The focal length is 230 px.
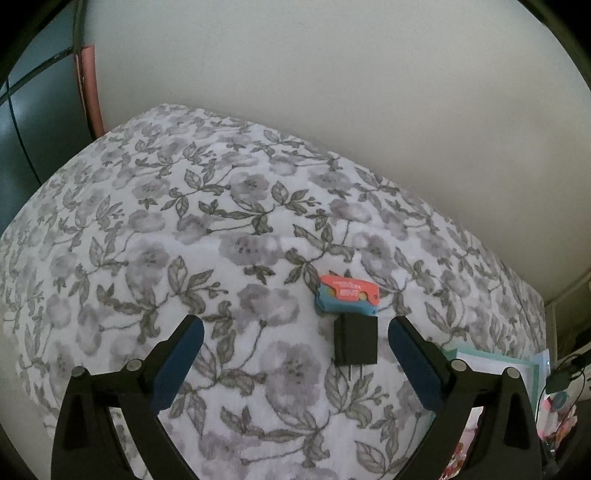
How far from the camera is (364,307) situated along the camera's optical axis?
23.5 cm

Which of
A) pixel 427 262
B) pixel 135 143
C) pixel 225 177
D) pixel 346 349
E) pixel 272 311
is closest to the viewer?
pixel 346 349

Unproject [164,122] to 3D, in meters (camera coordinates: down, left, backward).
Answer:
(-0.334, 0.331, -0.438)

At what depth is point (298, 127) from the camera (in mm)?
454

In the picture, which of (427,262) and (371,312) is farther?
(427,262)

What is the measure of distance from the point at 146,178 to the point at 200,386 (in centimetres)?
33.8

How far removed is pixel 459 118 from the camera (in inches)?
11.00

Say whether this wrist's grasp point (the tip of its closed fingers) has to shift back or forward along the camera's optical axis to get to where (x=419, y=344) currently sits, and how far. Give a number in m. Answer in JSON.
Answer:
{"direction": "back", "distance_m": 0.050}

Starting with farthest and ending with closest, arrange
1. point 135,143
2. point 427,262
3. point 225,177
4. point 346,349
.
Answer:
1. point 135,143
2. point 225,177
3. point 427,262
4. point 346,349

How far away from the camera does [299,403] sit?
7.37 inches

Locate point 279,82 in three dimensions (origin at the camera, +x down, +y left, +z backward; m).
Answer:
(-0.377, 0.033, -0.394)

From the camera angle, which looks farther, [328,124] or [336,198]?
[328,124]

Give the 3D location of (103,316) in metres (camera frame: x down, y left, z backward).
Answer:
(0.074, 0.226, -0.190)

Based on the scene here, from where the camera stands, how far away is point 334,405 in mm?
190

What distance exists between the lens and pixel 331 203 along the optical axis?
13.48 inches

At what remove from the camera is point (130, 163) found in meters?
0.339

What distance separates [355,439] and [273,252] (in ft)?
0.777

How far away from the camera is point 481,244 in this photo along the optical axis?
0.365 metres

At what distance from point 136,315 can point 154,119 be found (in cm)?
54.1

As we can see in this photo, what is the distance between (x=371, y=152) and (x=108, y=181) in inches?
20.93

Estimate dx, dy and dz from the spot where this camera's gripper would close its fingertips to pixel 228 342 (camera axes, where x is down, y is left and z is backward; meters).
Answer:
(0.055, 0.066, -0.080)

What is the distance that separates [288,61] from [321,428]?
0.607m

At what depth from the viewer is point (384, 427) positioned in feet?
0.584

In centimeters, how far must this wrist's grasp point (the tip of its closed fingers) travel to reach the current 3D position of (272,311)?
11.2

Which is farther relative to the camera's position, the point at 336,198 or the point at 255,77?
the point at 255,77

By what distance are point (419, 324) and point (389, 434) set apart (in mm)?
143

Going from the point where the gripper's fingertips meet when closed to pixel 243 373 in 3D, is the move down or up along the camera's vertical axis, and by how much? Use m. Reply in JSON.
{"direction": "down", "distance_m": 0.082}
